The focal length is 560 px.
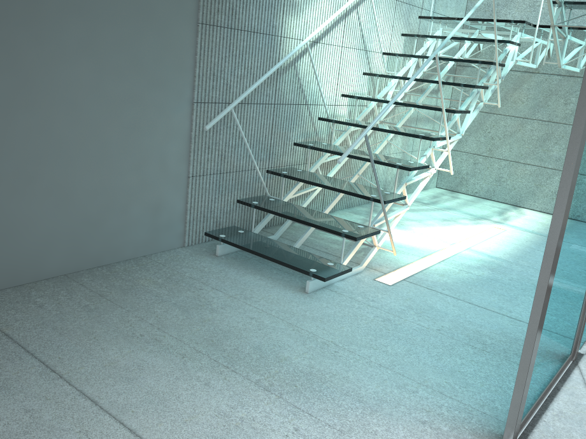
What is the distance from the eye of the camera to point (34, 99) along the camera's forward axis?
2335mm

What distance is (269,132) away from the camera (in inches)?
138

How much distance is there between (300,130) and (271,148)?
1.01 ft

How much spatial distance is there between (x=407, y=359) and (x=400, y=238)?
168cm

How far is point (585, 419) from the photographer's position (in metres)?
1.93

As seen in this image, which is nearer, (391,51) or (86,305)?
(86,305)

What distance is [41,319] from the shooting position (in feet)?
7.31

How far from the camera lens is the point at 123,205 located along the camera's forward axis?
2816 mm

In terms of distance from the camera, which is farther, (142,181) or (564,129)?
(564,129)

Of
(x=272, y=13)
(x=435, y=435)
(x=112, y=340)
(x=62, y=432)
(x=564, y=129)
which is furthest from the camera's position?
(x=564, y=129)

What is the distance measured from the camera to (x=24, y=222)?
8.01 ft

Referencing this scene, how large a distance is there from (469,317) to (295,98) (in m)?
1.77

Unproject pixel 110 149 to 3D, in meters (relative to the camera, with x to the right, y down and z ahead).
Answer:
(-0.86, -0.33, 2.68)

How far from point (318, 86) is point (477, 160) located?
94.0 inches

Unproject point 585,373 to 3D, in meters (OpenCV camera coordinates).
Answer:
(1.17, 0.61, 2.25)

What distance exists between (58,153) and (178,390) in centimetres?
123

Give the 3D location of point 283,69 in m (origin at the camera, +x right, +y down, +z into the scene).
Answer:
(-0.06, -0.93, 3.46)

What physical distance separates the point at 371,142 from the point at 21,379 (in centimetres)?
324

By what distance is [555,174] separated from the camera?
495cm

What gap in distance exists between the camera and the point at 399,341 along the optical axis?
92.6 inches

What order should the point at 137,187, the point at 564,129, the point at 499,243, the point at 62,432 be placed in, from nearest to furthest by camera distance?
the point at 62,432, the point at 137,187, the point at 499,243, the point at 564,129

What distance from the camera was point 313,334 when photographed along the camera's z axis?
91.7 inches

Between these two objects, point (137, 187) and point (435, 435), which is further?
point (137, 187)
